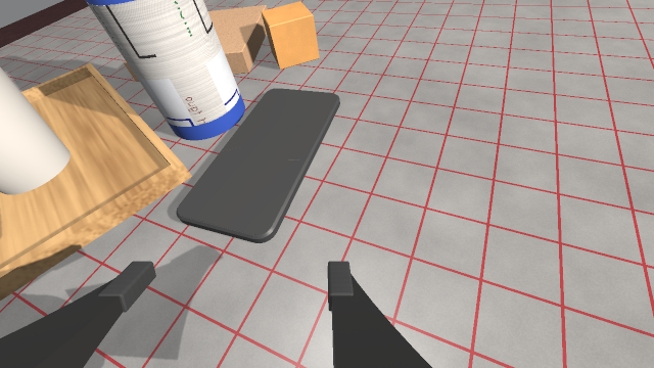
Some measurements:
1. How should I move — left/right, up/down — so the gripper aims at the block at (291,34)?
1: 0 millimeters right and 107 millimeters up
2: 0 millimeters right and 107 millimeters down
1
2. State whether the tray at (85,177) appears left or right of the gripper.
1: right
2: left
2
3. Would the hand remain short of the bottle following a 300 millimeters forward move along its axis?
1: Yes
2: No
2
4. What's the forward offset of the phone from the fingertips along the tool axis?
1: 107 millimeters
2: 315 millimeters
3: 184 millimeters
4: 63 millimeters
1
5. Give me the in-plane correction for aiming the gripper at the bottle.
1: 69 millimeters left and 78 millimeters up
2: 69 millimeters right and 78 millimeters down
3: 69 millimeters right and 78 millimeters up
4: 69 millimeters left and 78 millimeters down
1
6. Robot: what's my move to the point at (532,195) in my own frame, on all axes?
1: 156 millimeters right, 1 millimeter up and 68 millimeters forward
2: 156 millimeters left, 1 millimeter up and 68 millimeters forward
1
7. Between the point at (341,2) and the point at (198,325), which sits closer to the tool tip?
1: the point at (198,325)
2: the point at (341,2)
1
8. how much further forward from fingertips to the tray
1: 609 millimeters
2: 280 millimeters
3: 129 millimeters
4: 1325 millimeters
3
